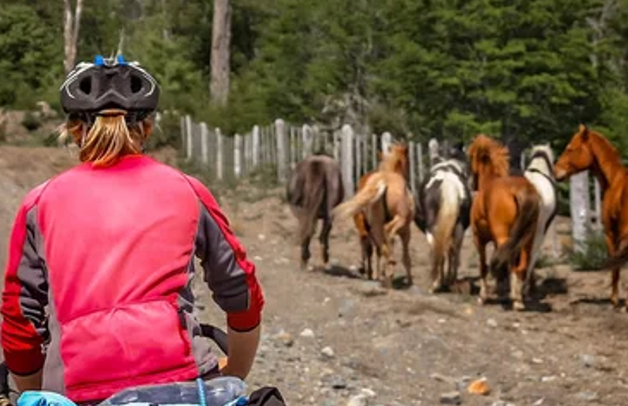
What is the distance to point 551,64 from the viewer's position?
23979 mm

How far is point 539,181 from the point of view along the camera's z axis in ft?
51.5

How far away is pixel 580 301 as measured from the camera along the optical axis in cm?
1583

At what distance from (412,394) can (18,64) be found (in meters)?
55.9

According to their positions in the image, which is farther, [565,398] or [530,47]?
[530,47]

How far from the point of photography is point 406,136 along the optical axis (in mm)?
28803

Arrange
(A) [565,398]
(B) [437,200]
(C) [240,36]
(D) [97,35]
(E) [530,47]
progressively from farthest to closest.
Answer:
1. (D) [97,35]
2. (C) [240,36]
3. (E) [530,47]
4. (B) [437,200]
5. (A) [565,398]

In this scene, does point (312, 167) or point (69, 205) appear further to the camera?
point (312, 167)

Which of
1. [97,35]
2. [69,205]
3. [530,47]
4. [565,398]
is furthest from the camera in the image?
[97,35]

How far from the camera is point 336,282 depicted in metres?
16.6

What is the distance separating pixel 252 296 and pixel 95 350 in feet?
1.85

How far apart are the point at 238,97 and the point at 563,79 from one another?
643 inches

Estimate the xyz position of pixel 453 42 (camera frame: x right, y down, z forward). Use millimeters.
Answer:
(2620, -3026, 26012)

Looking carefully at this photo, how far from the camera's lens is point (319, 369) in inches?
437

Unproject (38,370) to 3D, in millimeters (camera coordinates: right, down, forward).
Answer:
(-751, 458, 3833)

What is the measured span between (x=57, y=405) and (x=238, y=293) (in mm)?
716

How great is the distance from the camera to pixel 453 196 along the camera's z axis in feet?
51.5

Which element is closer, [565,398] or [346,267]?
[565,398]

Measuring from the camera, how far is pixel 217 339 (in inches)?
160

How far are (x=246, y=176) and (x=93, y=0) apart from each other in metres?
41.2

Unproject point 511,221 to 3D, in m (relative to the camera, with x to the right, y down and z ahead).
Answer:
(2.10, 0.19, 14.71)

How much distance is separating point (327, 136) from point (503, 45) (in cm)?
648

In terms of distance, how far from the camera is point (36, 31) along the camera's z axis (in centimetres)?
6484
